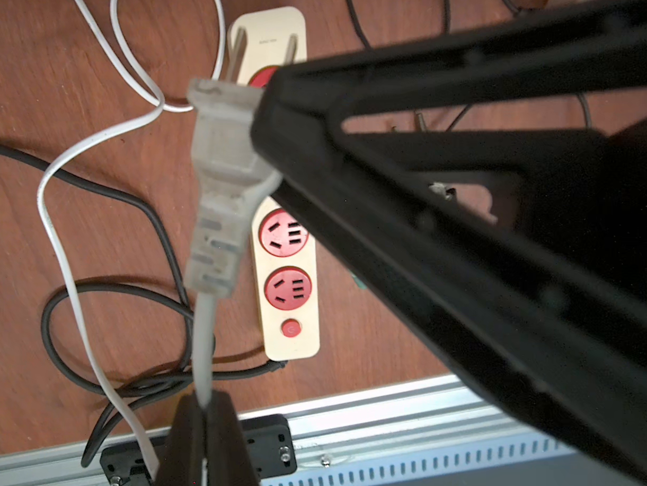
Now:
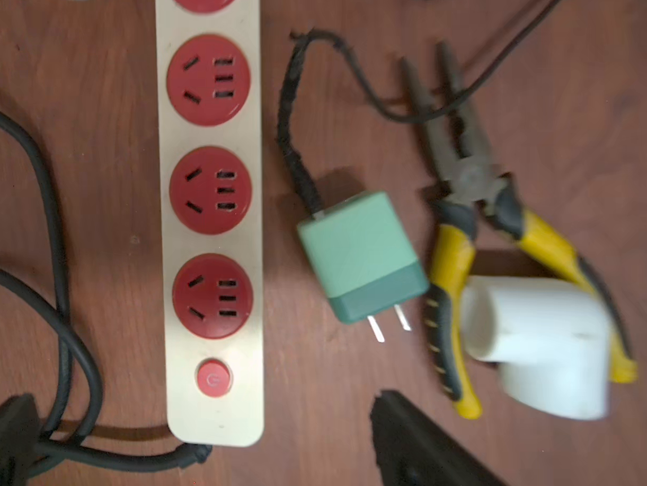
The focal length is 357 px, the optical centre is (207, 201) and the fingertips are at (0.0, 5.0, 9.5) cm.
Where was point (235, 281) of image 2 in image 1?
[302, 279]
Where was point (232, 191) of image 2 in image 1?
[298, 233]
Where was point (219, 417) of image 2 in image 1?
[294, 346]
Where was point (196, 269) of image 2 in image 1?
[278, 276]
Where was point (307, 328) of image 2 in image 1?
[340, 292]
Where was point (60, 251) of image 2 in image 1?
[176, 268]
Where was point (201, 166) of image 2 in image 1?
[278, 221]
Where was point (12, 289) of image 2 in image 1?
[146, 296]
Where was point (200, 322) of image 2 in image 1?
[282, 303]
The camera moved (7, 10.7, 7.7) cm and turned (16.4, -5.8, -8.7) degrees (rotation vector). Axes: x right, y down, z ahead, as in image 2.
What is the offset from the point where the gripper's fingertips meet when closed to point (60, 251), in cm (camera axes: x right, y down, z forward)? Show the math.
In image 1: (176, 268)
Lens distortion: small
Without the rotation = (176, 268) rotated by (-16.4, 5.8, 8.7) degrees = (192, 379)
Disparity in x = 192 - 60 = 132 px
Pixels from centre = 192 - 207 = -15 px
Depth = (focal length * move right - pixels from centre * move ahead) / disparity = (357 * 7 - (-15) * 7.7) / 132 = (2499 - (-115.5)) / 132 = 2614.5 / 132 = 19.8 cm
Right of the camera: about -8.2 cm
Down from the camera: about 2.6 cm
From the fingertips = (right, down, depth) - fingertips = (-8.2, 2.6, 19.8) - (0.0, 5.0, 9.5) = (-8.2, -2.4, 10.3) cm
Between the fingers? no
